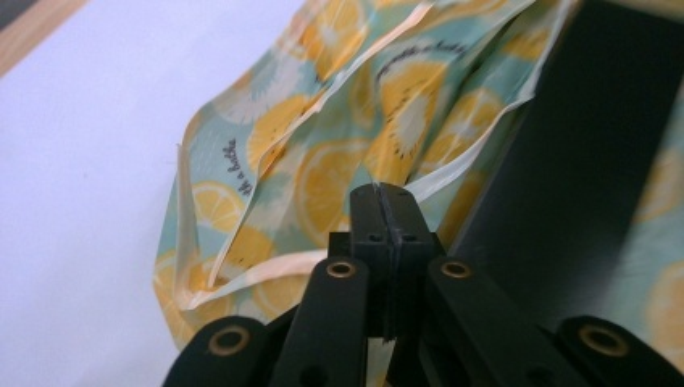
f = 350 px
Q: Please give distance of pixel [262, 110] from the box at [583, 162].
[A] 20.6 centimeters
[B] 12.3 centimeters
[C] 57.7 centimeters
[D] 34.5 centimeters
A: B
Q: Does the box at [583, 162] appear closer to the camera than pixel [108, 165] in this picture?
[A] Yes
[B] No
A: A
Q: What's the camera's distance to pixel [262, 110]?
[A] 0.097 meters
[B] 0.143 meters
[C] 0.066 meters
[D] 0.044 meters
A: B
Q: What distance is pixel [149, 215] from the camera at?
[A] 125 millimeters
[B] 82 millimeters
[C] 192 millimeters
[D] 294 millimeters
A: C
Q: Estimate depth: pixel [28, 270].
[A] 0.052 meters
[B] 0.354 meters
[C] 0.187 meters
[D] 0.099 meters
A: C
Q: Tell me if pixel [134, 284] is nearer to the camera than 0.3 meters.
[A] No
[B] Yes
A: B
